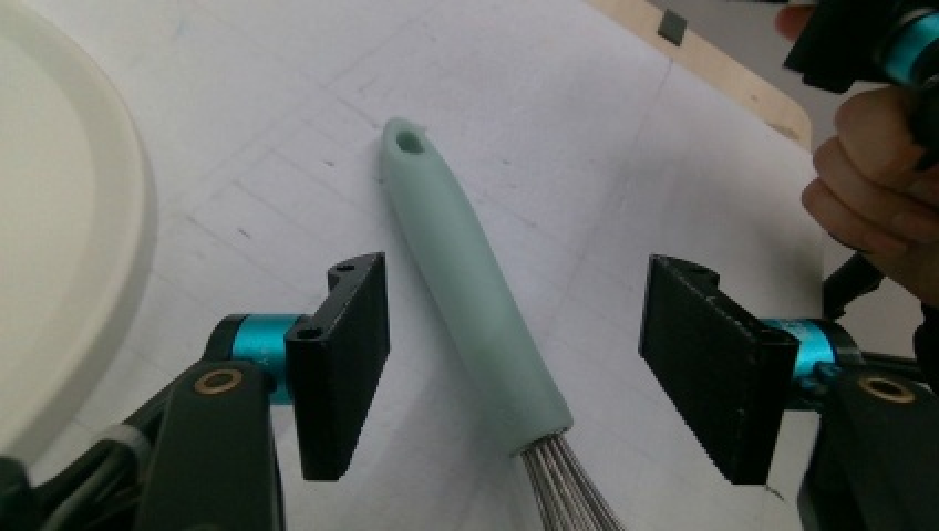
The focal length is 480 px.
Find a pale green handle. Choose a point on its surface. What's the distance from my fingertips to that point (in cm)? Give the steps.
Where the fingertips would meet: pixel (510, 297), depth ≈ 11.4 cm
Pale green handle: pixel (525, 405), depth ≈ 12.9 cm
Forward = object depth − fingertip depth = 12.9 − 11.4 = 1.5 cm
Right of the fingertips ≈ 0.6 cm
Down from the fingertips ≈ 3.0 cm
Straight-line distance = √(forward² + right² + down²) = √(1.5² + 0.6² + 3.0²) = 3.4 cm
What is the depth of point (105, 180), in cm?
13.7
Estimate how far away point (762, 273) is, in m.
0.238
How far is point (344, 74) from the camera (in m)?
0.206
